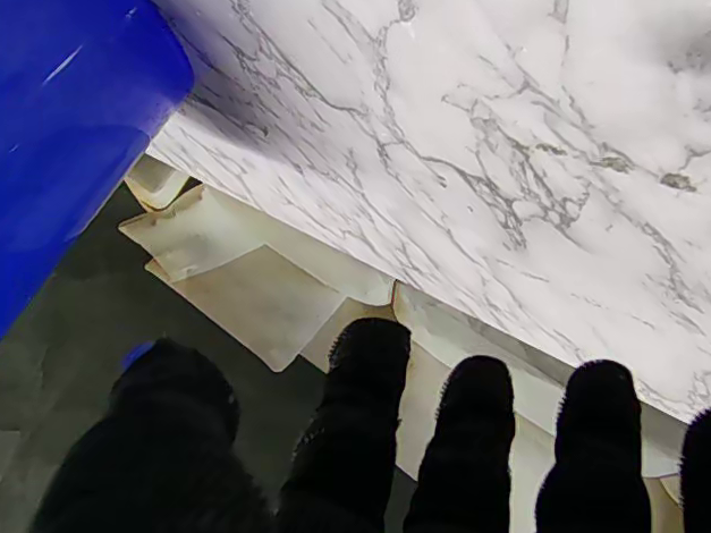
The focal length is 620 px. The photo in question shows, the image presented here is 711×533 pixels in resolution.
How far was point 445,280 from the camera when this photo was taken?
0.504 metres

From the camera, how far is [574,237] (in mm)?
304

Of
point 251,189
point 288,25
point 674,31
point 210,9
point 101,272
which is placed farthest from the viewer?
point 101,272

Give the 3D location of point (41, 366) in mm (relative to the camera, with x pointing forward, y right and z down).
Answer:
(992, -469, 154)

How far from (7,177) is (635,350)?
387 millimetres

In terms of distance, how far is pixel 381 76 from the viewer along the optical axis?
0.969 feet

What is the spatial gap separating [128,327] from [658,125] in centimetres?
90.2

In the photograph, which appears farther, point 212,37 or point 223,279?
point 223,279

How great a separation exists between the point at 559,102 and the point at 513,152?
0.171 ft

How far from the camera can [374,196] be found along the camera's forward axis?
0.446 metres

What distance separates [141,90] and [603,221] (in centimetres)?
30.3

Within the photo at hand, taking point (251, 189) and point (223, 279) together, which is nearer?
point (251, 189)

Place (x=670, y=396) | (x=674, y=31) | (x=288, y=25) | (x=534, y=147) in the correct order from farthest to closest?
1. (x=670, y=396)
2. (x=288, y=25)
3. (x=534, y=147)
4. (x=674, y=31)

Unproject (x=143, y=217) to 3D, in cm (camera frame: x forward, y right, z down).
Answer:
(108.3, -34.7, -8.0)

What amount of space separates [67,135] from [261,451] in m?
0.527

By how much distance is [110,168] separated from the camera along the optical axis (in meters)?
0.433

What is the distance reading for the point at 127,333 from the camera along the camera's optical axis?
968 millimetres

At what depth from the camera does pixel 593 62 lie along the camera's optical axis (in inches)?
7.78

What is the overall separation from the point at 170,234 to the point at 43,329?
246mm

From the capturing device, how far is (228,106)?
1.577ft

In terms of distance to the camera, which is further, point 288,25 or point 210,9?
point 210,9

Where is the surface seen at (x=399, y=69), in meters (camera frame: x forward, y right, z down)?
(0.280, 0.021, -0.088)

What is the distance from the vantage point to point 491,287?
17.74 inches
